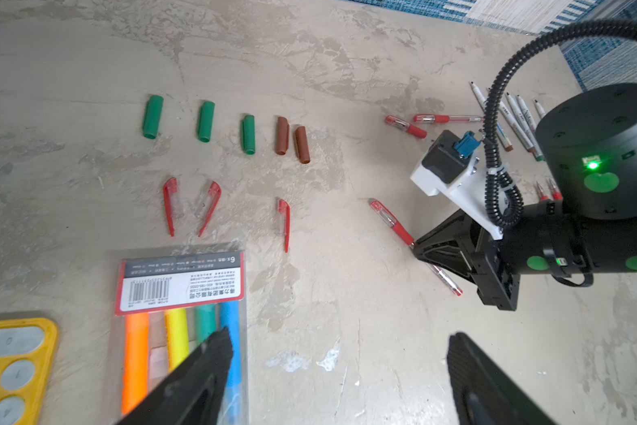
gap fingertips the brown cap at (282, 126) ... 261 mm
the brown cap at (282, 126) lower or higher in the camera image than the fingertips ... higher
